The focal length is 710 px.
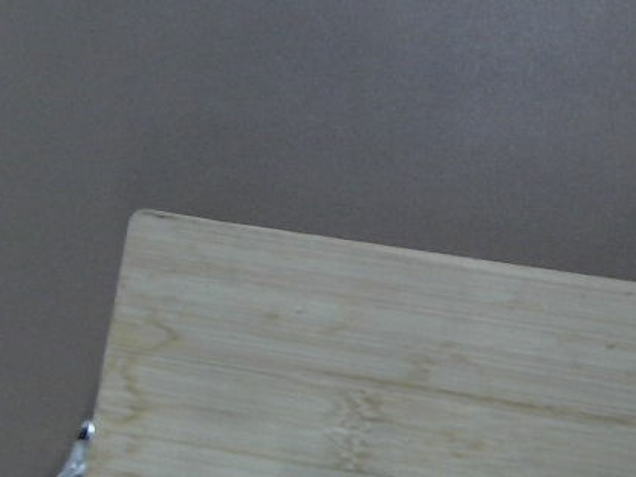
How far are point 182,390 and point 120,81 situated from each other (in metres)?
0.102

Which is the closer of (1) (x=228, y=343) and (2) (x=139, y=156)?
(1) (x=228, y=343)

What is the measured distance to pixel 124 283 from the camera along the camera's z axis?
8.17 inches

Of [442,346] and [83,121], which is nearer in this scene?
[442,346]

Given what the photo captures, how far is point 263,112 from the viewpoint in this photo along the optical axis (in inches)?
8.99

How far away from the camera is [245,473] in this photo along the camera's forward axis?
19.5 centimetres

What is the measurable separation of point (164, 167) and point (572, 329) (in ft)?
0.438

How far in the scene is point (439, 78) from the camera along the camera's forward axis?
0.224m

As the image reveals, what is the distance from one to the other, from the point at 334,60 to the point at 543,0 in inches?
2.73

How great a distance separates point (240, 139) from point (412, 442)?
107 mm

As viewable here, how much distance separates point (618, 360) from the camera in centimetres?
18.9

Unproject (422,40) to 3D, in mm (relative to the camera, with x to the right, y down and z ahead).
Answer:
(33, -63, 227)

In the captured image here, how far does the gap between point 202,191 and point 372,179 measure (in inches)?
2.10

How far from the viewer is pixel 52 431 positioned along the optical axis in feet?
0.716

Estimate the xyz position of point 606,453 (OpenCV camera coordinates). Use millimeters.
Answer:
(79, 59, 185)

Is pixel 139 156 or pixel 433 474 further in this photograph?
pixel 139 156

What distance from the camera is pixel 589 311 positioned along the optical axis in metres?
0.192

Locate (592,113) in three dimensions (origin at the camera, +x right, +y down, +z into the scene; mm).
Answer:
(86, -39, 217)

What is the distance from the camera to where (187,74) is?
9.18 inches

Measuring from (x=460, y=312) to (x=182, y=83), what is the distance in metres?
0.115

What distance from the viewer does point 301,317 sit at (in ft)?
0.657
